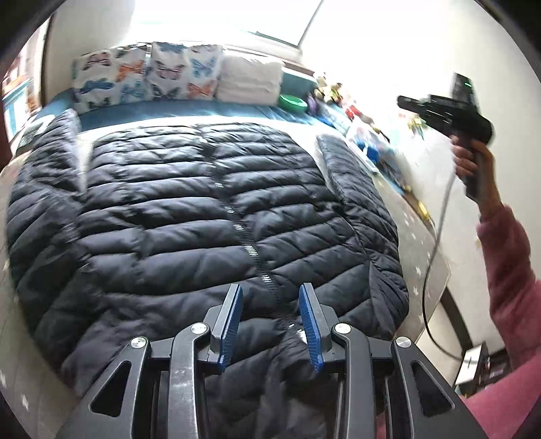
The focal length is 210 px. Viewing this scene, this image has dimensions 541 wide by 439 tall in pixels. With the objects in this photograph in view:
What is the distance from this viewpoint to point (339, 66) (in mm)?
1871

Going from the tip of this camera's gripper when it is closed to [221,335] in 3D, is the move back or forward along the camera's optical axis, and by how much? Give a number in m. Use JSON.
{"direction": "back", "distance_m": 0.057}

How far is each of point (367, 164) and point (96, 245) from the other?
32.51 inches

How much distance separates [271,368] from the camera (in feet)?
0.571

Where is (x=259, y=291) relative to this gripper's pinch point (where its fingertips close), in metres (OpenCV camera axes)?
(-0.012, 0.032, 0.104)

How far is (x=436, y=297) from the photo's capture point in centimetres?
42.7

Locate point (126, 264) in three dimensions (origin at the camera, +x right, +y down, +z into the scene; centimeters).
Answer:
(-15.0, 3.2, 17.8)

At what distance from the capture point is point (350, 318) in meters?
0.232

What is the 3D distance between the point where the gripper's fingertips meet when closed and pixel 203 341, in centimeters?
6.5

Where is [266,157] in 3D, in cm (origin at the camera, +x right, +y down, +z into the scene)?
(-0.7, -15.6, 40.8)

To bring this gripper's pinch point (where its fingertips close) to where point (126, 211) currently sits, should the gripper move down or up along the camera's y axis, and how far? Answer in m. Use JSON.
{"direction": "up", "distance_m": 0.063}

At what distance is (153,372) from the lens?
0.056 metres

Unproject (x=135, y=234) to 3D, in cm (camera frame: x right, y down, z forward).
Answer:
(-15.8, 0.1, 20.8)

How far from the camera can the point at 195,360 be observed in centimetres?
5.8

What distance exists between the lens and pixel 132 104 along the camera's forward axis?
1.137 meters

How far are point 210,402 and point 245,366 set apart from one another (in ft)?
0.166

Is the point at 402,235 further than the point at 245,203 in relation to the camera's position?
Yes

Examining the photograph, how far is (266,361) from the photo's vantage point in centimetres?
17.9

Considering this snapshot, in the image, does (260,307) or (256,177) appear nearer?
(260,307)

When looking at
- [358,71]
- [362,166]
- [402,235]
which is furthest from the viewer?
[358,71]

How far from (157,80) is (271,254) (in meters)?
1.764

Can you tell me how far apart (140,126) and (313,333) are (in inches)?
20.65

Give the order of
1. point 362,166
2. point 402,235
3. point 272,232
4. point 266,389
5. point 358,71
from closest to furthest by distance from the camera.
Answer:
1. point 266,389
2. point 272,232
3. point 402,235
4. point 362,166
5. point 358,71

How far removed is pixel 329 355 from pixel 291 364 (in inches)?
5.33

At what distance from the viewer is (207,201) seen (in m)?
0.291

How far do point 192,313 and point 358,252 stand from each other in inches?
10.49

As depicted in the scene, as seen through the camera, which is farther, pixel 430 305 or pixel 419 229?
pixel 419 229
